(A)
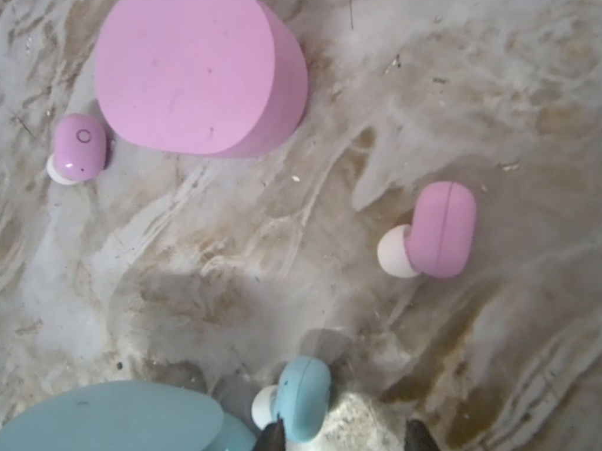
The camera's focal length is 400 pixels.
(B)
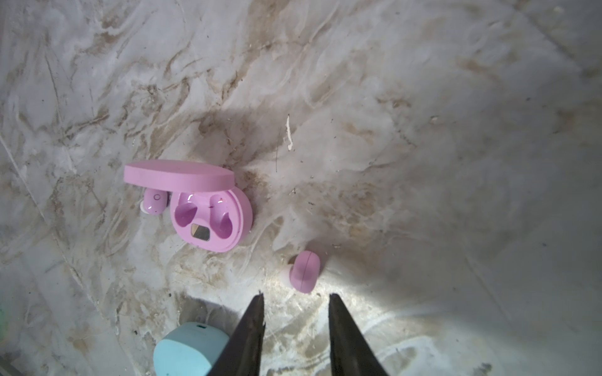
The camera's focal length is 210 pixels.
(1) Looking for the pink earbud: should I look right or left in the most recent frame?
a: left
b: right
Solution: a
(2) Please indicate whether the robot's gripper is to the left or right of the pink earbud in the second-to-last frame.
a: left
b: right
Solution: a
